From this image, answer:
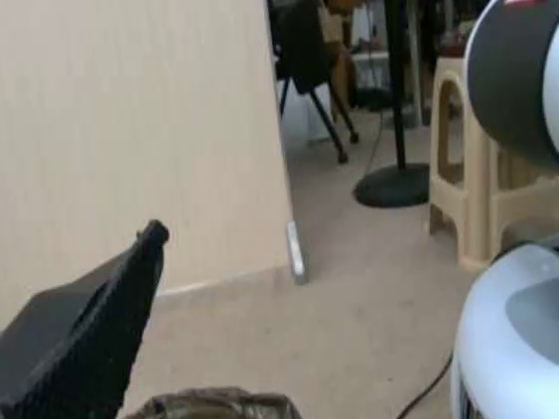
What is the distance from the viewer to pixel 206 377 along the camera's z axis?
1.066 metres

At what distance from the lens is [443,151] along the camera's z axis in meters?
1.433

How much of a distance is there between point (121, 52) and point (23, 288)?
585 millimetres

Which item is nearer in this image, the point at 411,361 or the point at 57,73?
the point at 411,361

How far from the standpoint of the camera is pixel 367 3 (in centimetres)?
391.5

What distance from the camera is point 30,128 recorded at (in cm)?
138.6

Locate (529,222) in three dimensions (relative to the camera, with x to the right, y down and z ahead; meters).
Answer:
(0.727, 0.027, 1.326)

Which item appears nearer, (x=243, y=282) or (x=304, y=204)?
(x=243, y=282)

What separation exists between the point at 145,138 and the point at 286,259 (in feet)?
1.554

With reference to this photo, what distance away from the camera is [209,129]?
4.595ft

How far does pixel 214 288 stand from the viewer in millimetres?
1445

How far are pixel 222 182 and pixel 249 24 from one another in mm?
335

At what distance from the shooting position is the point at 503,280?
638 millimetres

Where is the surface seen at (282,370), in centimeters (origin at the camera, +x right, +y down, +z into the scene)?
(0.9, 25.8, 101.8)

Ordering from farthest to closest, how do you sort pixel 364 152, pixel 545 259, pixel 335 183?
pixel 364 152
pixel 335 183
pixel 545 259

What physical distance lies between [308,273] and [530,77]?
102.7 cm

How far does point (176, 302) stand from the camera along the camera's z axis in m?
1.419

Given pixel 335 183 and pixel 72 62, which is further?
pixel 335 183

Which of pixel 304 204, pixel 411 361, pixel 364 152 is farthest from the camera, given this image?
pixel 364 152

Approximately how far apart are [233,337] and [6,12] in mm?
852

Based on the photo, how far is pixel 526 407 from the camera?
1.491 ft

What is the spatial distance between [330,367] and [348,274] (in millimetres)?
391

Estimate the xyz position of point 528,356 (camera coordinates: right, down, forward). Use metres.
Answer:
(0.273, 0.121, 0.492)
